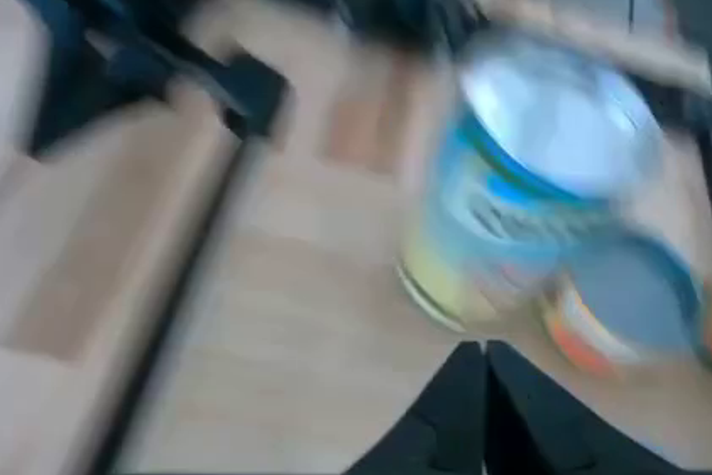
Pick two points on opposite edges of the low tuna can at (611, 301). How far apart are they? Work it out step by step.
True span ≈ 6.2 cm
Opposite edges: (544, 316), (697, 284)
Apparent span = sqrt((697 - 544)^2 + (316 - 284)^2) = 156 px
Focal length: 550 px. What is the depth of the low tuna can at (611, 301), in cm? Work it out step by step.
Distance from the camera = focal length * true span / apparent span = 550 * 6.2 / 156 = 21.9 cm
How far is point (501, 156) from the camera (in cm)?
16.2
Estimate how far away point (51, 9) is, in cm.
25.2
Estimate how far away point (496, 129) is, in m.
0.162
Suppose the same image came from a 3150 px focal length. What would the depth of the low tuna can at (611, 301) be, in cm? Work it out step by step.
Distance from the camera = focal length * true span / apparent span = 3150 * 6.2 / 156 = 125.2 cm
